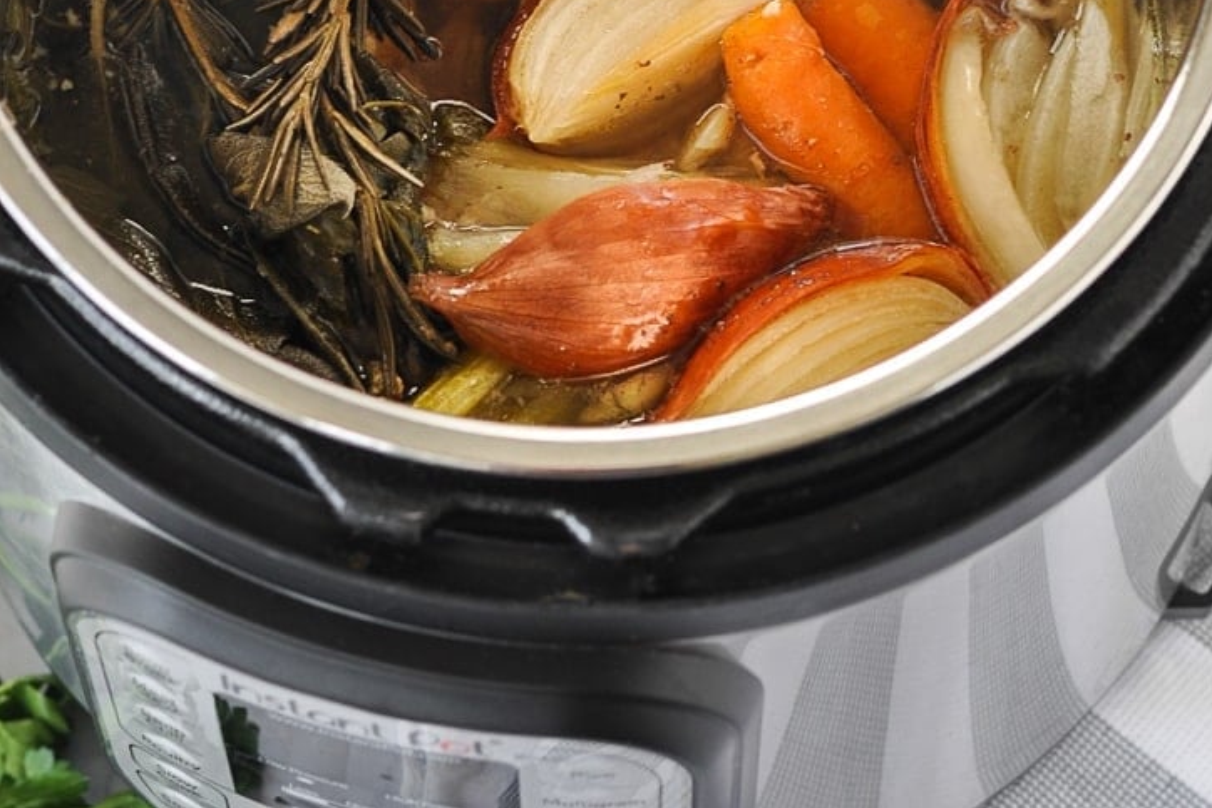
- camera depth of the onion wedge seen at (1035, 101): 57.7 centimetres
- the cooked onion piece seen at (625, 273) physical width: 2.8 centimetres
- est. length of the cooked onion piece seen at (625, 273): 6.3 centimetres
